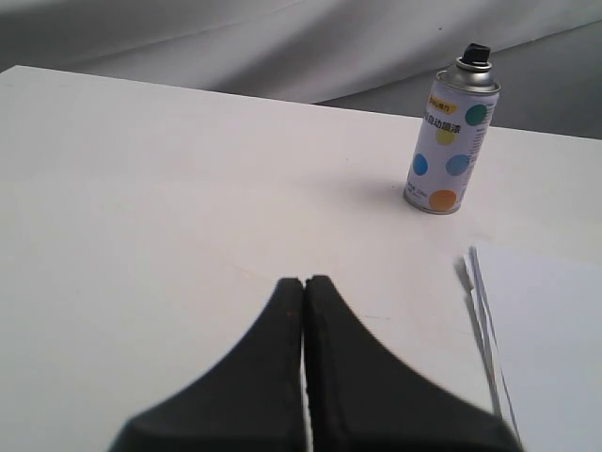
How much is the width of the spray can? In centimeters, please. -> 5.7 centimetres
How long is the spray can in actual size? In centimeters, please. -> 16.2 centimetres
